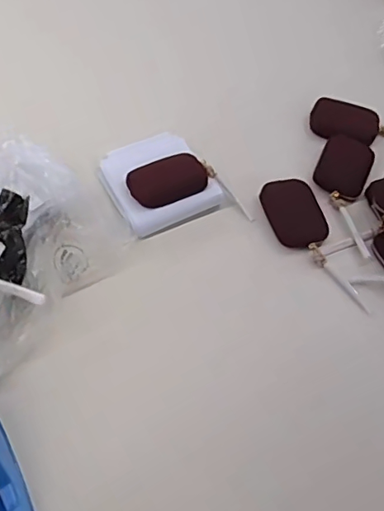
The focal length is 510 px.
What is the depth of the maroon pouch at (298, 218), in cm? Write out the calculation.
Endpoints: (275, 180), (308, 248)
Physical size ≈ 11.6 cm
Apparent size = sqrt((308 - 275)^2 + (248 - 180)^2) = 76 px
Distance = focal length * physical size / apparent size = 510 * 11.6 / 76 = 77.8 cm
